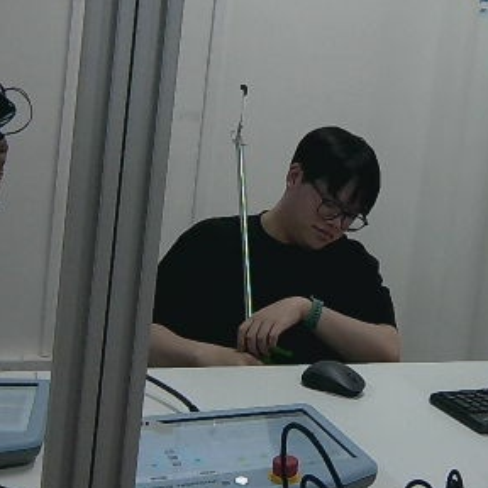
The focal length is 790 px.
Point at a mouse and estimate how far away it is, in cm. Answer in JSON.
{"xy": [327, 377], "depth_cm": 126.9}
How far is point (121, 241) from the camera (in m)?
0.53
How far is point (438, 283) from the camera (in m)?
2.79
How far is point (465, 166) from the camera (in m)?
2.67
